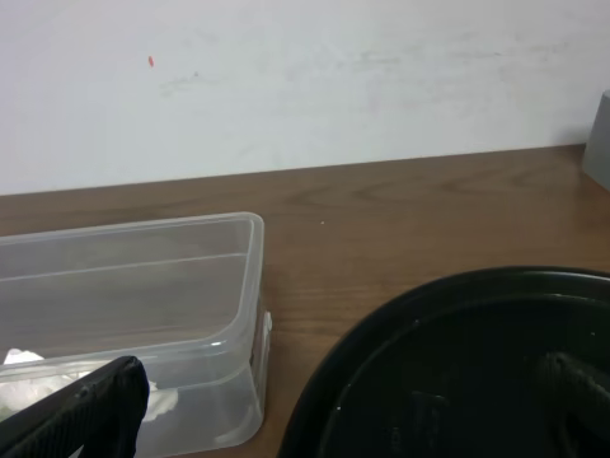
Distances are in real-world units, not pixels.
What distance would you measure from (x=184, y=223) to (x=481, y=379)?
0.234 m

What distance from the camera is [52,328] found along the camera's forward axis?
1.141ft

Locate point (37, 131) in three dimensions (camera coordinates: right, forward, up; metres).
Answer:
(-0.368, 0.604, 0.135)

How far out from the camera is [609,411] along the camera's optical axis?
6.7 cm

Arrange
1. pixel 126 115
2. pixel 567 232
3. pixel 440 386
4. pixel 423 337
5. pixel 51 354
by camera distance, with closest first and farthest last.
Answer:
pixel 440 386, pixel 423 337, pixel 51 354, pixel 567 232, pixel 126 115

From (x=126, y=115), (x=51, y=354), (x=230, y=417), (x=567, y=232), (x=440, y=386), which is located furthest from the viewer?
(x=126, y=115)

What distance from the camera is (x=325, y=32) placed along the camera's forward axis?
0.523m

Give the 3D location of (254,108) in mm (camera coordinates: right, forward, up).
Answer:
(-67, 577, 165)

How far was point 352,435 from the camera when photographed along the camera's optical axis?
0.822 feet

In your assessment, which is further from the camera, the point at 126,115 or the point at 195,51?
the point at 126,115

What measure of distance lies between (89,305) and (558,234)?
438 millimetres

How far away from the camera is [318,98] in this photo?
0.567m

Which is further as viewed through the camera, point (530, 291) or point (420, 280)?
point (420, 280)

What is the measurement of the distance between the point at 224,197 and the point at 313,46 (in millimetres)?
229

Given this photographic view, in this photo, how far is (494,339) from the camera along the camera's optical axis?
0.973 ft

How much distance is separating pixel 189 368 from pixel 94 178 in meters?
0.521

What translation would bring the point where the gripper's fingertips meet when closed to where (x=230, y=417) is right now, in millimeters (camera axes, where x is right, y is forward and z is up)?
(-50, 146, -75)

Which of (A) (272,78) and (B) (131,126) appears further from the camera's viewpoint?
(B) (131,126)

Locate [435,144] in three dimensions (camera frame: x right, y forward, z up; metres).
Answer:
(0.193, 0.596, 0.125)

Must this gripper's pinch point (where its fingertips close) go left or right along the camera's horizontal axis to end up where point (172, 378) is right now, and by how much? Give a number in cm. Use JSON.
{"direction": "left", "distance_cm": 7.3}

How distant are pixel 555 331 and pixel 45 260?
1.255ft

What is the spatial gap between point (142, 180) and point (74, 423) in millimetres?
608

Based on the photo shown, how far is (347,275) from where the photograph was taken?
389mm

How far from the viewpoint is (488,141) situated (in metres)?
0.592

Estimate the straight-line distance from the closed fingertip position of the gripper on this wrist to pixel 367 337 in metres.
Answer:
0.217

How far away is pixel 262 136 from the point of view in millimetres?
598

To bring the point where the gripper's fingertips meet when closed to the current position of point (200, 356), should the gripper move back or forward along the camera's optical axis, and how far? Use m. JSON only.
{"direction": "forward", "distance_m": 0.109}
